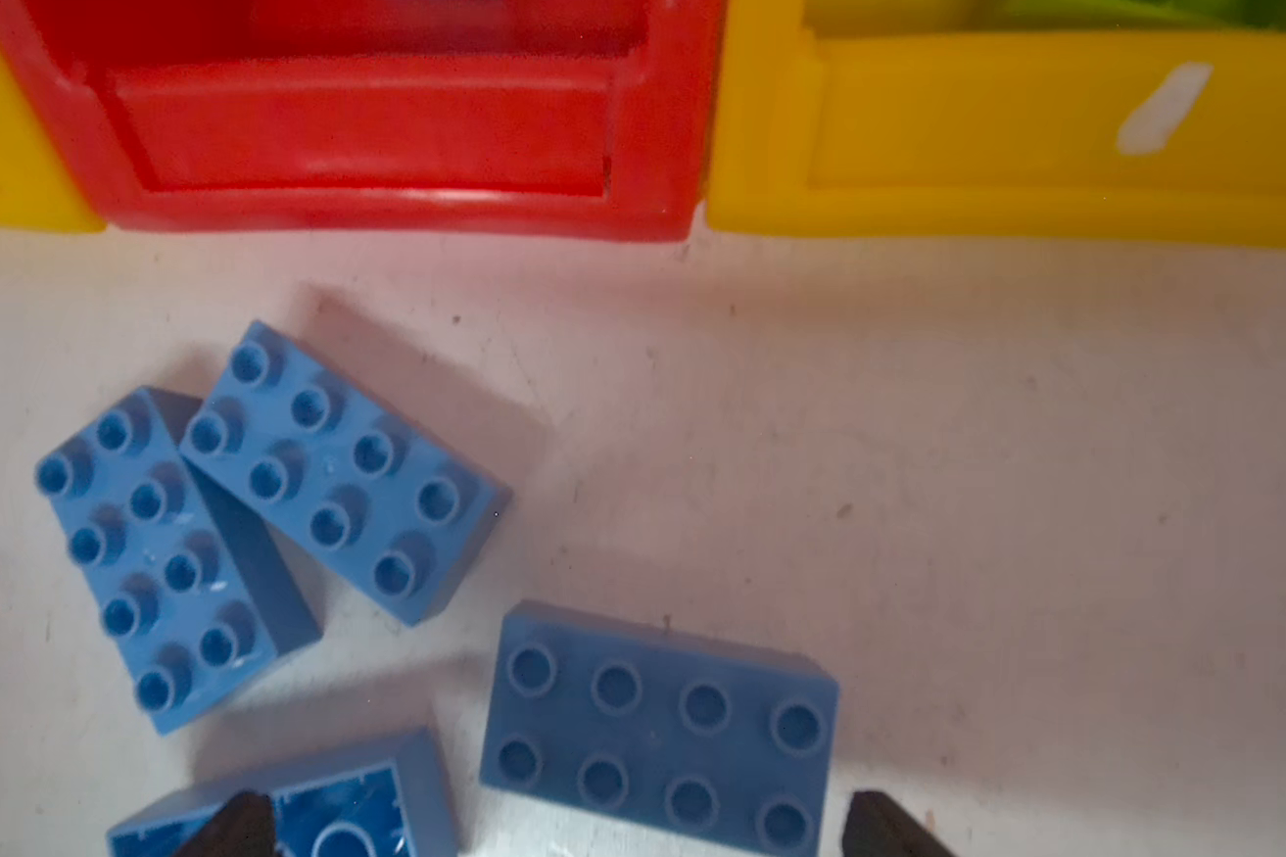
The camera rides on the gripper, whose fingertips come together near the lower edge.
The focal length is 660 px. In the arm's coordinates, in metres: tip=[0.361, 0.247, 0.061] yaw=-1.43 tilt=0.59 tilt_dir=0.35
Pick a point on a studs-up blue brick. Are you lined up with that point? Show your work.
Studs-up blue brick: pixel (662, 731)
Spot straight below the gripper: (586, 757)
Offset right in the image ≈ 0.014 m
Offset up in the image ≈ 0.004 m
Image right, in the arm's axes = (cos(yaw), sin(yaw)) = (cos(-1.43), sin(-1.43)) = (0.140, -0.990)
Image up, in the arm's axes = (-sin(yaw), cos(yaw)) = (0.990, 0.140)
Move = offset right · image right + offset up · image up = 0.014 · (0.140, -0.990) + 0.004 · (0.990, 0.140) = (0.006, -0.013) m
Target = tip + move = (0.361, 0.247) + (0.006, -0.013) = (0.367, 0.234) m
Distance to move = √(0.006² + (-0.013)²) = 0.014 m
Lined up (within 0.02 m)? 0.014 < 0.02, so yes
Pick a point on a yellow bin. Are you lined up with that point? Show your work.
Yellow bin: pixel (897, 119)
Spot straight below the gripper: (586, 757)
Offset right in the image ≈ 0.054 m
Offset up in the image ≈ 0.102 m
Image right, in the arm's axes = (cos(yaw), sin(yaw)) = (cos(-1.43), sin(-1.43)) = (0.140, -0.990)
Image up, in the arm's axes = (-sin(yaw), cos(yaw)) = (0.990, 0.140)
Move = offset right · image right + offset up · image up = 0.054 · (0.140, -0.990) + 0.102 · (0.990, 0.140) = (0.109, -0.039) m
Target = tip + move = (0.361, 0.247) + (0.109, -0.039) = (0.470, 0.208) m
Distance to move = √(0.109² + (-0.039)²) = 0.116 m
Lined up (within 0.02 m)? 0.116 ≥ 0.02, so no
